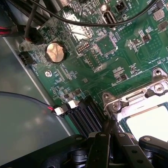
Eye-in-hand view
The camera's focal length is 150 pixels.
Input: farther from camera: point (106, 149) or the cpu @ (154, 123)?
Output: The cpu @ (154, 123).
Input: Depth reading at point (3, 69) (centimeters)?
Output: Roughly 15.2 cm.
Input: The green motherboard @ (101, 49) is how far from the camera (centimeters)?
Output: Roughly 14.4 cm.
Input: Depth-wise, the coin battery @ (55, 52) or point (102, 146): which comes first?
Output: Point (102, 146).
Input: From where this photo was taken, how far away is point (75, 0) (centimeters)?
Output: Roughly 13.8 cm.
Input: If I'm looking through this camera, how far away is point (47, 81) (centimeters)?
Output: Roughly 17.9 cm.
